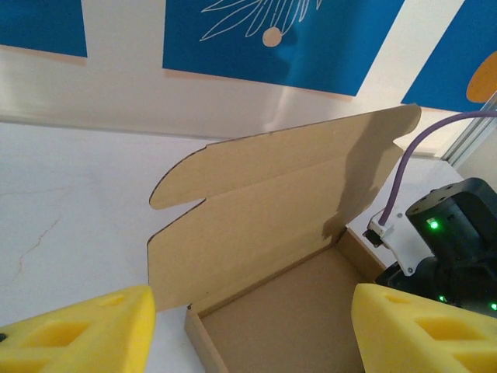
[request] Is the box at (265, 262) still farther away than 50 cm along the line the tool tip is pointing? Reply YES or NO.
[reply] NO
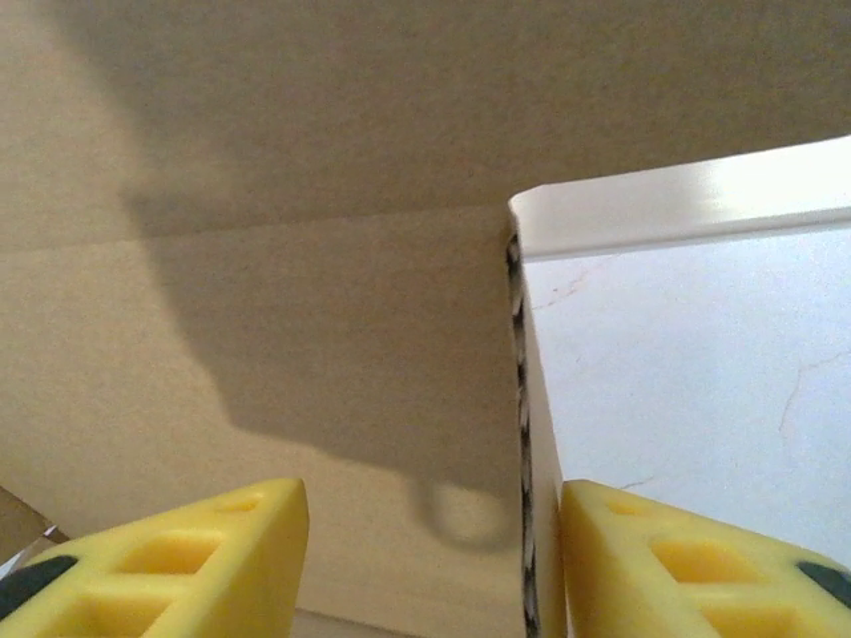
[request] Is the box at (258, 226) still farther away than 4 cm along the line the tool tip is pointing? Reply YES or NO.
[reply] NO
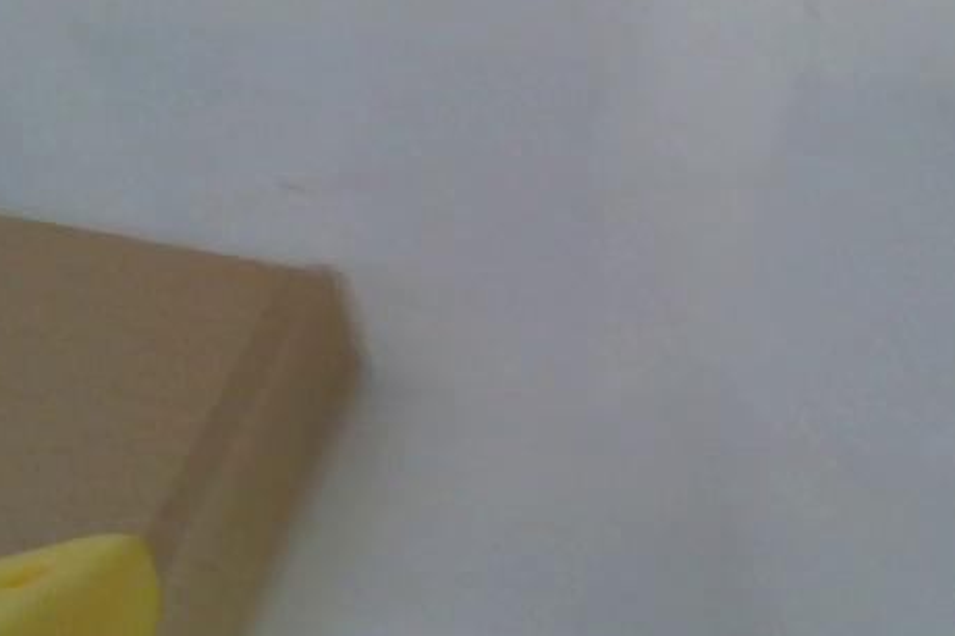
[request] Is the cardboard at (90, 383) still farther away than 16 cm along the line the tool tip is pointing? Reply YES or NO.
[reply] NO
